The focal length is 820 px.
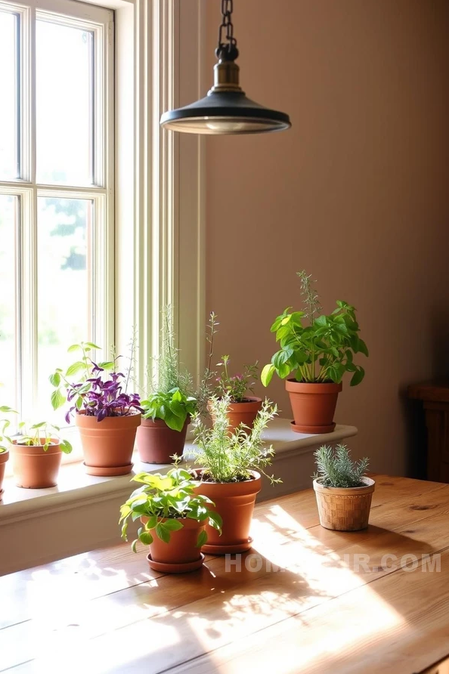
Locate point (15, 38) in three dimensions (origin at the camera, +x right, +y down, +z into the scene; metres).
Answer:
(-0.64, -0.92, 2.50)

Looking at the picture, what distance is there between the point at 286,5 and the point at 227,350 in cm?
142

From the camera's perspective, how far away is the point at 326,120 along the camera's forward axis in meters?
3.54

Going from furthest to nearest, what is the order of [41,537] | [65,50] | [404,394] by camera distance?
1. [404,394]
2. [65,50]
3. [41,537]

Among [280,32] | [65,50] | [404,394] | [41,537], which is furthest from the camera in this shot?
[404,394]

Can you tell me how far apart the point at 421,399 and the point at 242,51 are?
194 centimetres

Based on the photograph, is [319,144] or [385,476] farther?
[319,144]

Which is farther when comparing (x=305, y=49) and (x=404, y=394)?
(x=404, y=394)

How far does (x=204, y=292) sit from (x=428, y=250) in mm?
1837

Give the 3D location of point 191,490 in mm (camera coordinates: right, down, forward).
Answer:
(-69, 321, 1711)

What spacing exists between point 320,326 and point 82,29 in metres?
1.29

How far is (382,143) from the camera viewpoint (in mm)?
3916

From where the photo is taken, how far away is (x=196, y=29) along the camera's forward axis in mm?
2867

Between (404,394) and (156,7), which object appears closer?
(156,7)

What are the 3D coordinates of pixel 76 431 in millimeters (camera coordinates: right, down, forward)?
(-492, 316, 2717)

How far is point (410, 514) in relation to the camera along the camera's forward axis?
2.10 m

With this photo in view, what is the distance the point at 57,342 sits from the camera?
2687 millimetres

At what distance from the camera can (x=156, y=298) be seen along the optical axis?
9.29 ft

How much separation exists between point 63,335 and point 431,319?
2384mm

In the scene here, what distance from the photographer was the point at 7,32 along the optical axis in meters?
2.49

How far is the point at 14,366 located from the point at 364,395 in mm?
1872

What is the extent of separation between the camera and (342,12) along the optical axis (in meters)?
3.61

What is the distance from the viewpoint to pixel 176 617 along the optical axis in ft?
4.76
